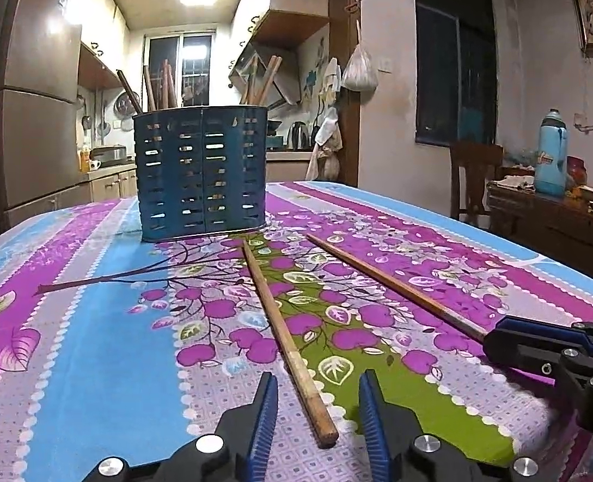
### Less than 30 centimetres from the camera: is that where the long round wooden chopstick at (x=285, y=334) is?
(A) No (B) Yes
B

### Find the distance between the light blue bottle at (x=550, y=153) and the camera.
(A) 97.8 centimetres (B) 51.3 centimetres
A

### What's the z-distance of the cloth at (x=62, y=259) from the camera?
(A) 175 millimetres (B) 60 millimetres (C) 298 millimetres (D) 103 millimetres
C

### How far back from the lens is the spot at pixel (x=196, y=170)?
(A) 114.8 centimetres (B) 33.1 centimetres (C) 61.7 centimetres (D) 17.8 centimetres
B

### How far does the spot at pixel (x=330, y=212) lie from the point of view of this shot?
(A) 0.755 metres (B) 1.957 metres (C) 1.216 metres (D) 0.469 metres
D

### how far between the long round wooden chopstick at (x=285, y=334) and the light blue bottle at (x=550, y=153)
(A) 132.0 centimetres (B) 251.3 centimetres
A

